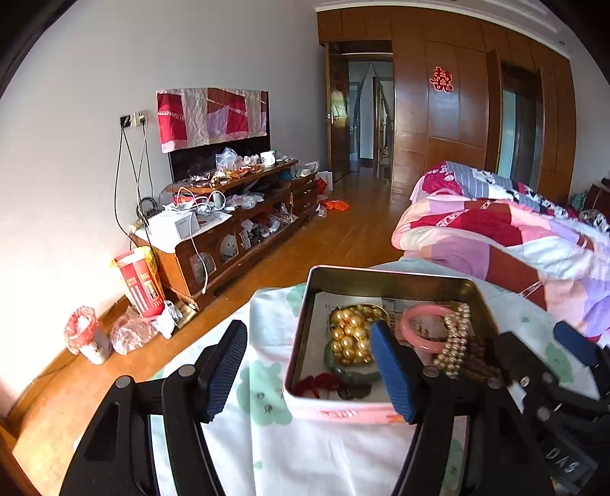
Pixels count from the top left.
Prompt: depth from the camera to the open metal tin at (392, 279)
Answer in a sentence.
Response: Measured from the camera, the open metal tin at (392, 279) is 25.2 cm away.

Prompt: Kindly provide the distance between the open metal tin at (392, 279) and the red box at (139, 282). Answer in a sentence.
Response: Measured in 3D, the distance from the open metal tin at (392, 279) to the red box at (139, 282) is 114.2 cm.

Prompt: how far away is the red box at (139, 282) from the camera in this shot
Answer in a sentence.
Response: The depth at the red box at (139, 282) is 93.1 cm.

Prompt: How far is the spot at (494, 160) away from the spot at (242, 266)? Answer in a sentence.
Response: The Euclidean distance from the spot at (494, 160) to the spot at (242, 266) measures 275.9 cm.

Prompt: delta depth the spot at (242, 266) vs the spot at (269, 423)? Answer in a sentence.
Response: Seen from the camera, the spot at (242, 266) lies further off than the spot at (269, 423) by about 116.8 cm.

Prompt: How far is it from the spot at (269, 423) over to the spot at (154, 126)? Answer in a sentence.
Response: A straight line from the spot at (269, 423) to the spot at (154, 126) would be 143.7 cm long.

